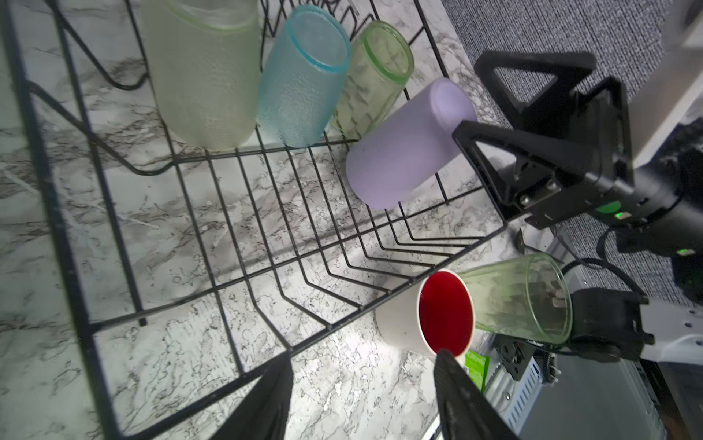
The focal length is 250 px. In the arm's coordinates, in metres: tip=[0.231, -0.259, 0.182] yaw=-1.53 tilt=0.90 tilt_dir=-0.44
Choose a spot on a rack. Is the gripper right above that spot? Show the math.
Rack: at (355, 243)
Going straight down, the gripper lands at: (269, 332)
Offset right in the image: about 0.095 m
Offset up in the image: about 0.093 m
Image right, in the arm's axes = (cos(yaw), sin(yaw)) = (cos(-1.53), sin(-1.53)) = (0.041, -0.999)
Image up, in the arm's axes = (-sin(yaw), cos(yaw)) = (0.999, 0.041)
Move = offset right * image right + offset up * image up = 0.095 * (0.041, -0.999) + 0.093 * (0.999, 0.041) = (0.097, -0.091) m
New position = tip + move = (0.231, -0.259) + (0.097, -0.091) = (0.328, -0.350) m
Length of the move = sqrt(0.097^2 + (-0.091)^2) = 0.133 m
Lined up (within 0.02 m)? 0.133 >= 0.02, so no
